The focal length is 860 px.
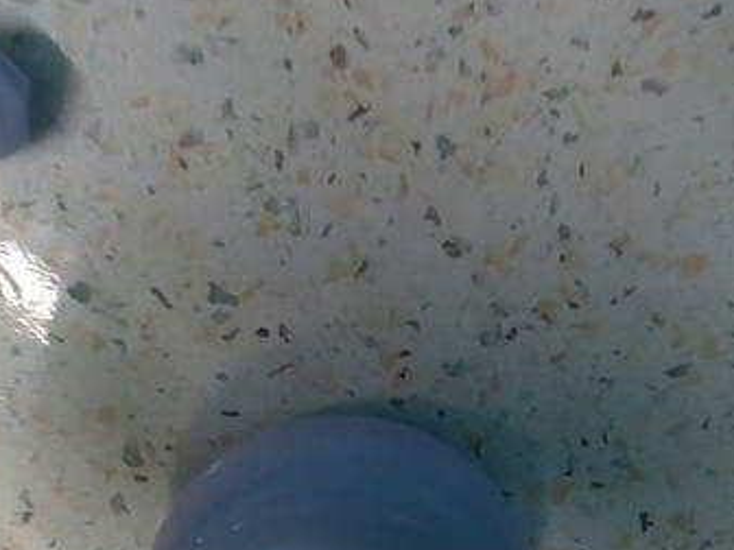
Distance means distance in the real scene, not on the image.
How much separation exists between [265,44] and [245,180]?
0.053ft

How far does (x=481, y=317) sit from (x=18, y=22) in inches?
2.59

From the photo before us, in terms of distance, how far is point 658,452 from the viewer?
0.373ft

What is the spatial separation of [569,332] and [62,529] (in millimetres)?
73

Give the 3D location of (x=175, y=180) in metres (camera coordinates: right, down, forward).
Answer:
(-0.023, -0.012, 0.105)

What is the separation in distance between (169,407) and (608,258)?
0.06 m

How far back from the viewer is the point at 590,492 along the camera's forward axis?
115 mm

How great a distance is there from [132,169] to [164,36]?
0.02m

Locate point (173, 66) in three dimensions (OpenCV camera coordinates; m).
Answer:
(-0.023, -0.025, 0.101)

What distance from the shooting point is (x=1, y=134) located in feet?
0.32

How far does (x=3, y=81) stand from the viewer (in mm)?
94

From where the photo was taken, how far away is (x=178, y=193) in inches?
4.13

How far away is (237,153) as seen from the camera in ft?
0.34

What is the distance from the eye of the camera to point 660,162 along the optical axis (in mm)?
104

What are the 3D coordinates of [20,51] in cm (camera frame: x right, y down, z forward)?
(-4.1, -2.6, 10.1)

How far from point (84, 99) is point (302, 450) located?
0.05 m

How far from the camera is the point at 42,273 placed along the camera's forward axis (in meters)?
0.11

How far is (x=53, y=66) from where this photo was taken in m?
0.10
